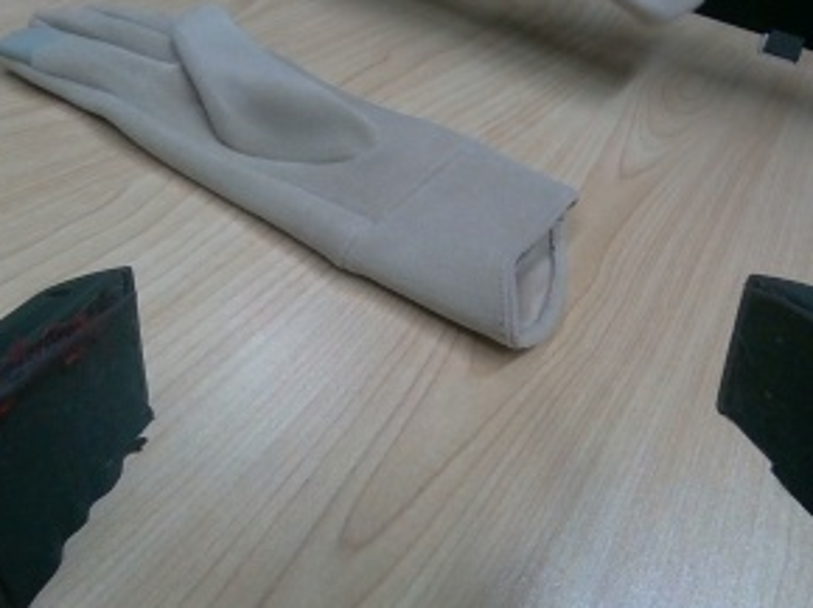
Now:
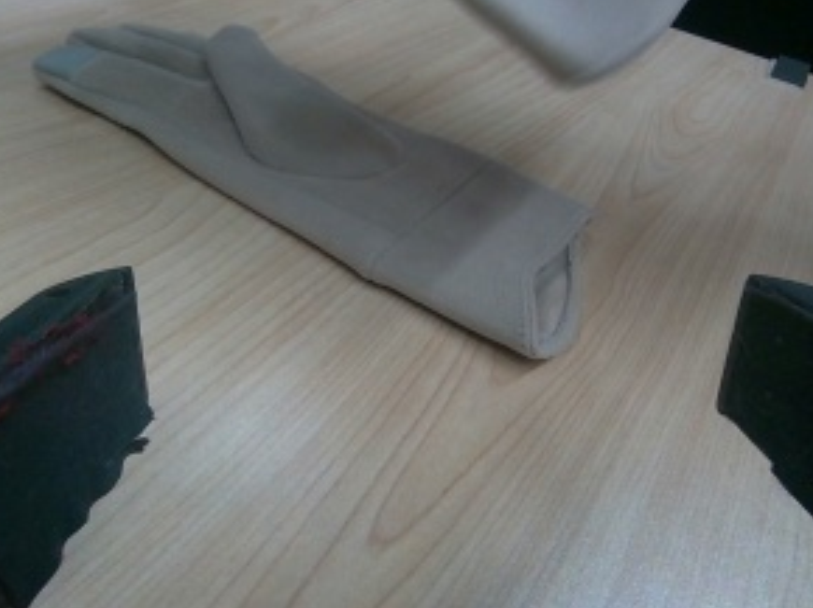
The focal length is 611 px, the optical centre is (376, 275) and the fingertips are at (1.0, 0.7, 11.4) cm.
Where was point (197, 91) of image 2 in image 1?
[165, 73]
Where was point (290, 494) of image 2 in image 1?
[255, 497]
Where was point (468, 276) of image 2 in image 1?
[447, 262]
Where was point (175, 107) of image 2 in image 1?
[141, 91]
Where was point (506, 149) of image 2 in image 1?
[488, 130]
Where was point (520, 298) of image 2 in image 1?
[500, 285]
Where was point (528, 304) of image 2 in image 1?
[509, 290]
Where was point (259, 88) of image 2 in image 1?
[230, 69]
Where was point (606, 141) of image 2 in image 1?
[593, 120]
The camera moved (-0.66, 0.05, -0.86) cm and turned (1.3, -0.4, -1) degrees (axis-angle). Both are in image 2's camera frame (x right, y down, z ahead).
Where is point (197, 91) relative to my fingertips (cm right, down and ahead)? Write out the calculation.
In image 1: (165, 73)
Lens distortion: small
Without the rotation = (165, 73) rotated by (-1.3, 0.4, 1) degrees = (175, 85)
Shift in x = 175 - 197 = -22 px
Pixels from centre = 175 - 376 = -201 px
Depth = (focal length * move right - pixels from centre * move ahead) / shift = (611 * (-0.66) - (-201) * (-0.86)) / (-22) = (-403.26 - 172.86) / (-22) = -576.12 / (-22) = 26.2 cm
Right of the camera = (x - centre x) * depth / focal length = (197 - 376) * 26.2 / 611 = -7.7 cm
Down from the camera = (y - centre y) * depth / focal length = (91 - 275) * 26.2 / 611 = -7.9 cm
From the fingertips = (right, down, depth) - fingertips = (-7.7, -7.9, 26.2) - (1.0, 0.7, 11.4) = (-8.7, -8.6, 14.8) cm
Would the fingertips close on that exact spot? no
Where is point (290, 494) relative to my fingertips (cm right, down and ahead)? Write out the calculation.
In image 1: (255, 497)
Lens distortion: small
Without the rotation = (255, 497) rotated by (-1.3, 0.4, 1) degrees = (254, 510)
Shift in x = 254 - 290 = -36 px
Pixels from centre = 254 - 376 = -122 px
Depth = (focal length * move right - pixels from centre * move ahead) / shift = (611 * (-0.66) - (-122) * (-0.86)) / (-36) = (-403.26 - 104.92) / (-36) = -508.18 / (-36) = 14.1 cm
Right of the camera = (x - centre x) * depth / focal length = (290 - 376) * 14.1 / 611 = -2.0 cm
Down from the camera = (y - centre y) * depth / focal length = (494 - 275) * 14.1 / 611 = 5.1 cm
From the fingertips = (right, down, depth) - fingertips = (-2.0, 5.1, 14.1) - (1.0, 0.7, 11.4) = (-3.0, 4.4, 2.7) cm
Would the fingertips close on that exact spot? no
